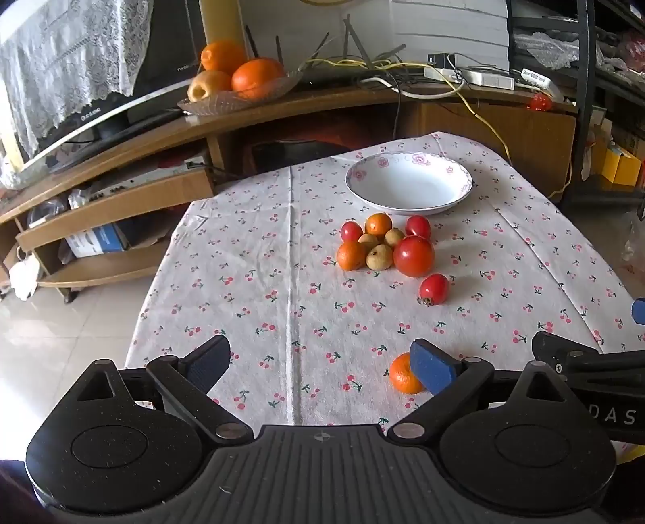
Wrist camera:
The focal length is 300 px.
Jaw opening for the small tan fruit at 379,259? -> Close to 2.8 centimeters.
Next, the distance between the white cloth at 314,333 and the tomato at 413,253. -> Roughly 12.3 centimeters.
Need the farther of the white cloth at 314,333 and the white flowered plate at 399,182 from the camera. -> Probably the white flowered plate.
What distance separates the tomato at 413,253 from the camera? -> 28.8 centimeters, roughly.
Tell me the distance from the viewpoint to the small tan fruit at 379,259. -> About 30.7 centimeters.
